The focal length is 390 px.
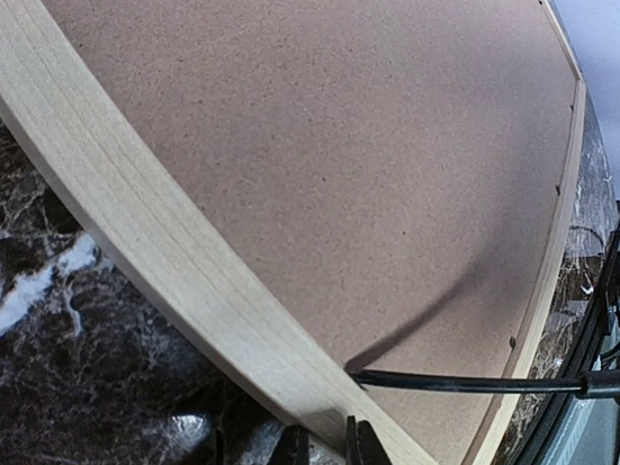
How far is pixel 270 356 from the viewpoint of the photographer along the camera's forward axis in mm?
84

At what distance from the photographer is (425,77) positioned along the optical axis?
0.142 metres

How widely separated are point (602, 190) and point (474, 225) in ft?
1.386

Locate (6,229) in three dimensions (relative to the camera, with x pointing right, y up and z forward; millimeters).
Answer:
(-72, 1, 72)

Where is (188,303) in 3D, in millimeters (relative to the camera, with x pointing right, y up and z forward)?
(-25, -14, 75)

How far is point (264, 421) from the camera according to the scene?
10.7 centimetres

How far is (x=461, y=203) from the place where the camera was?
14.6cm

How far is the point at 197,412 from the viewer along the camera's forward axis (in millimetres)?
96

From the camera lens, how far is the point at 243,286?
82mm

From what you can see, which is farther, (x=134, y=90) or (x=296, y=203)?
(x=296, y=203)

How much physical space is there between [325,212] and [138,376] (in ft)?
0.219

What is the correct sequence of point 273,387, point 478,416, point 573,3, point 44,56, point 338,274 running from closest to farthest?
point 44,56
point 273,387
point 338,274
point 478,416
point 573,3

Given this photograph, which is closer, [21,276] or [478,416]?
[21,276]

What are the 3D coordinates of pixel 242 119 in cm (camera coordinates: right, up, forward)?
(-1.7, 2.8, 9.3)

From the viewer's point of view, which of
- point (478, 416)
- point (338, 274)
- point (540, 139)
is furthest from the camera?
point (540, 139)

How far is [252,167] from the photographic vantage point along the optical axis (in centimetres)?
9.4

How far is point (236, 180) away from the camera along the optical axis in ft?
0.299

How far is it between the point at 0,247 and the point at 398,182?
118 mm

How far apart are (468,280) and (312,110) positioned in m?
0.091

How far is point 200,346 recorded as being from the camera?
78mm

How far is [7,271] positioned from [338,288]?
8.6cm

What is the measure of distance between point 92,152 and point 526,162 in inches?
8.25

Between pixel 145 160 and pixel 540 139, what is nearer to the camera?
pixel 145 160
